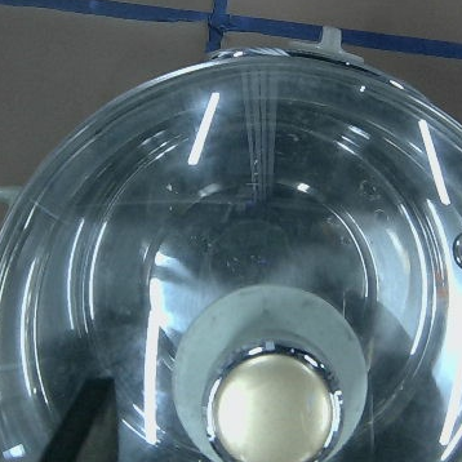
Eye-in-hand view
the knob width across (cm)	4
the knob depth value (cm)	19
